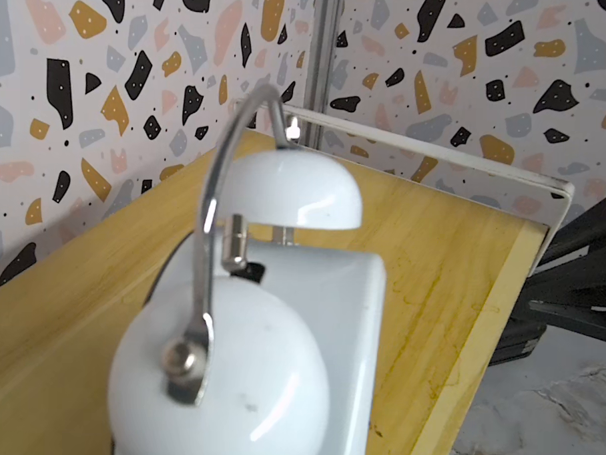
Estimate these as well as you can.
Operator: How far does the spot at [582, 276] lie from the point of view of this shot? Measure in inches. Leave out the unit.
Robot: 11
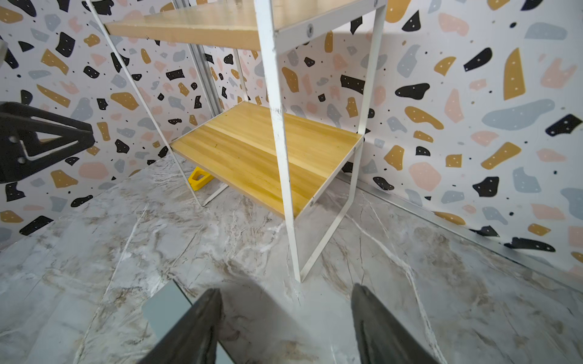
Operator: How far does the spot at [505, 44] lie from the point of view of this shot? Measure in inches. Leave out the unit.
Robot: 10
